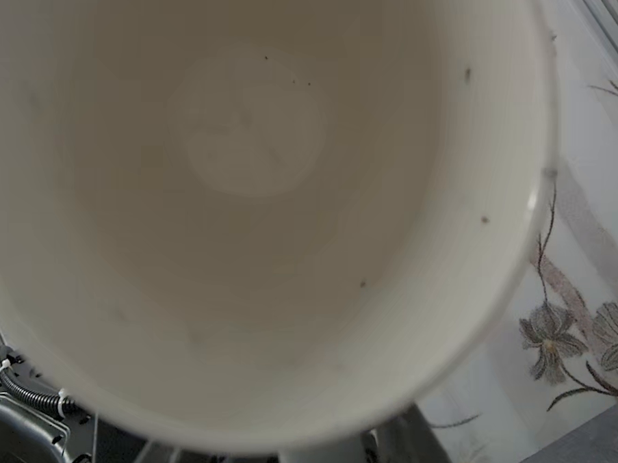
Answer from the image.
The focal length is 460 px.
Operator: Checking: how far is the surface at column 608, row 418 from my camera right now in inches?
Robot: 25.5 inches
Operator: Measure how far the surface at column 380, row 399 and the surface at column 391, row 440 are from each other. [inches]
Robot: 1.0 inches
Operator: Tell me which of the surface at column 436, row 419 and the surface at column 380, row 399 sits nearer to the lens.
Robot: the surface at column 380, row 399
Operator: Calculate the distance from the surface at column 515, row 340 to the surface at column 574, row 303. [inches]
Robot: 3.8 inches
